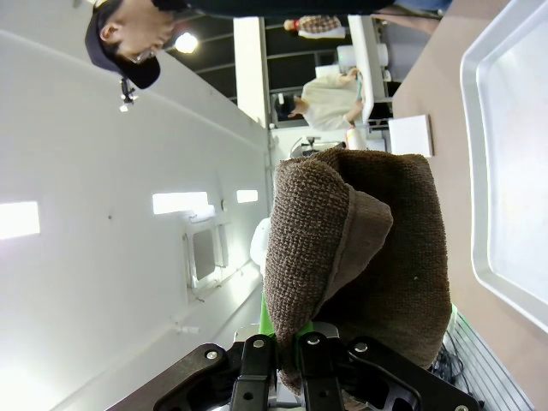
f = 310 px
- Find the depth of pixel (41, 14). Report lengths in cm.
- I'd estimate 130 cm.
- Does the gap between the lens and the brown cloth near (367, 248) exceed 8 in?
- no
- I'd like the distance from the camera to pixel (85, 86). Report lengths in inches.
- Around 71 in.
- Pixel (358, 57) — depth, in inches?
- Roughly 80 in from the viewpoint.
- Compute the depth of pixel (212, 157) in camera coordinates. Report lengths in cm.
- 386 cm, roughly.
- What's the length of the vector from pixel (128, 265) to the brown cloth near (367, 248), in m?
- About 2.43 m apart.
